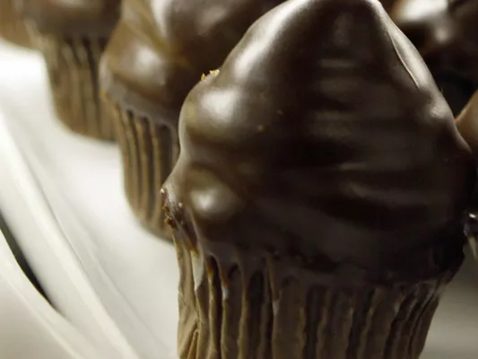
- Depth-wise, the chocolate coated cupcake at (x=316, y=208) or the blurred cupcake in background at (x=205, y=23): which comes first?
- The chocolate coated cupcake sits closer.
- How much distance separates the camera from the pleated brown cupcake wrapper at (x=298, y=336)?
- I'd say 35.5 cm.
